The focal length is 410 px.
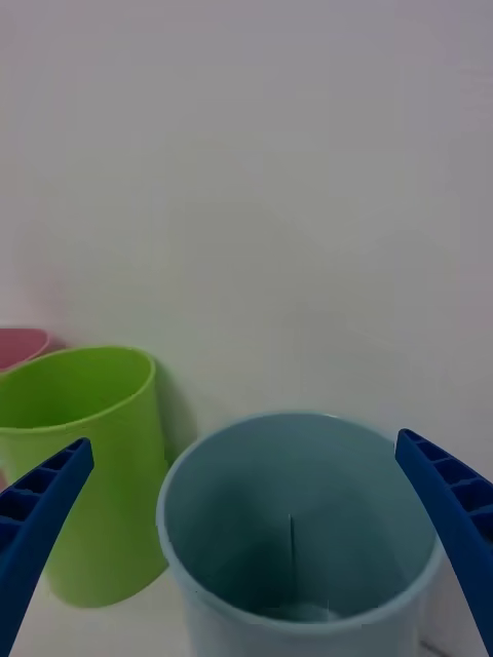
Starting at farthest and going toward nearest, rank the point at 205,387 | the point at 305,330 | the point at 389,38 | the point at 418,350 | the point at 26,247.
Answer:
the point at 26,247, the point at 205,387, the point at 305,330, the point at 418,350, the point at 389,38

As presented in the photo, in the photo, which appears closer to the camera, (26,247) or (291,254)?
(291,254)

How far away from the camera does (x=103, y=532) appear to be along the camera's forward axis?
0.373m

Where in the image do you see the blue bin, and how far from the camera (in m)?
(299, 533), 0.349 m

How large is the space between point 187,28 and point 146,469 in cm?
37.3

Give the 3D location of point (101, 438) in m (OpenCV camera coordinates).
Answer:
(-0.119, 0.091, 0.340)

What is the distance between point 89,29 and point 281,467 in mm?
406

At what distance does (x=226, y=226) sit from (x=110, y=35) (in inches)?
7.50

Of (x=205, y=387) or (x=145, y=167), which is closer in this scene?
(x=145, y=167)

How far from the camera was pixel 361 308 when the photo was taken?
0.288 metres

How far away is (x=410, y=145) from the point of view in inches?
9.38

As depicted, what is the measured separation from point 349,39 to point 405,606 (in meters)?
0.305

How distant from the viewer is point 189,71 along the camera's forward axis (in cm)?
30.4

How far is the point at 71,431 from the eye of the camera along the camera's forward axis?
0.324 meters

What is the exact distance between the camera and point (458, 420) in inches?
10.80

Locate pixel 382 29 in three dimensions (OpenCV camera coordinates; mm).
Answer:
(81, -175, 230)

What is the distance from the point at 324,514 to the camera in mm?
336

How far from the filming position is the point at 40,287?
0.515 meters
